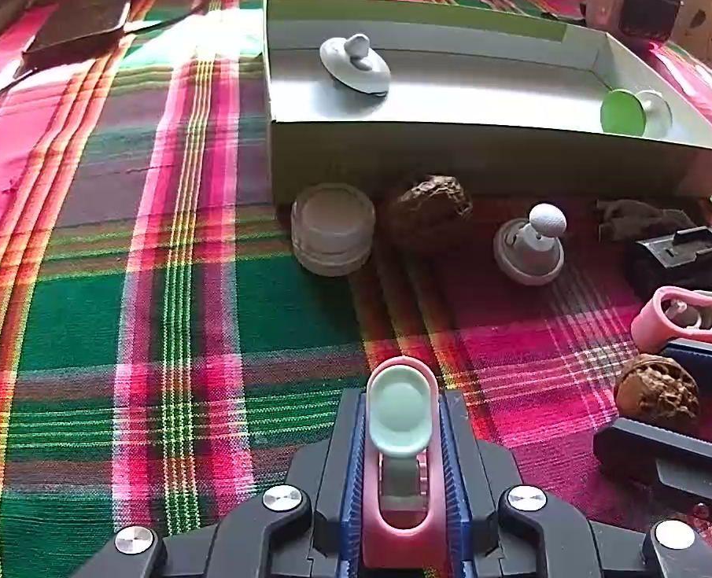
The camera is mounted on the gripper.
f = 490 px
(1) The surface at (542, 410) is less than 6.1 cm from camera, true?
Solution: no
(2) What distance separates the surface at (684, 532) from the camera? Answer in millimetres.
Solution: 59 mm
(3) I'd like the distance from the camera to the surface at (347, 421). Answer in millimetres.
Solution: 104 mm
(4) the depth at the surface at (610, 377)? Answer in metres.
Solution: 0.143 m
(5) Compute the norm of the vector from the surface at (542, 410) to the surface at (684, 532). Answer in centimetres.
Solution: 7.4 cm
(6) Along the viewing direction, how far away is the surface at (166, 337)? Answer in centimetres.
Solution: 14.0 cm
